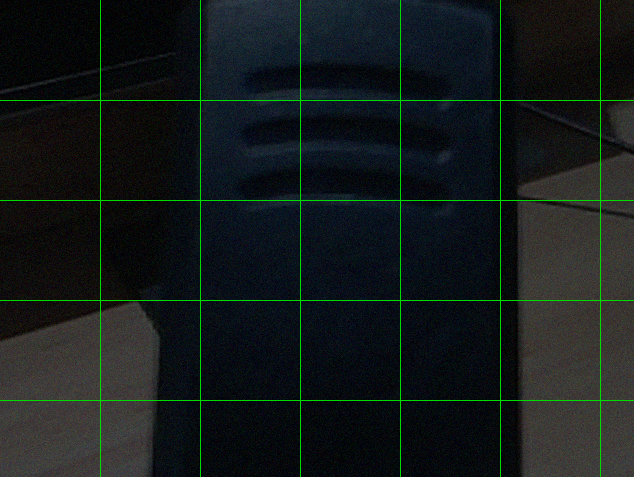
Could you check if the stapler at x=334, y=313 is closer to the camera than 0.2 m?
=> yes
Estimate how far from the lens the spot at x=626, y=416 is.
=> 0.576 m
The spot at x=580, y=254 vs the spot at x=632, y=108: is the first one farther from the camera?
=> no
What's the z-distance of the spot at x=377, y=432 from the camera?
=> 0.095 m
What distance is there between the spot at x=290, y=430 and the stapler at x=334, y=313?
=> 0.011 m
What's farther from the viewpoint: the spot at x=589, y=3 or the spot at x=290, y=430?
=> the spot at x=589, y=3
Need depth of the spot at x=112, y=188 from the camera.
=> 0.835 m
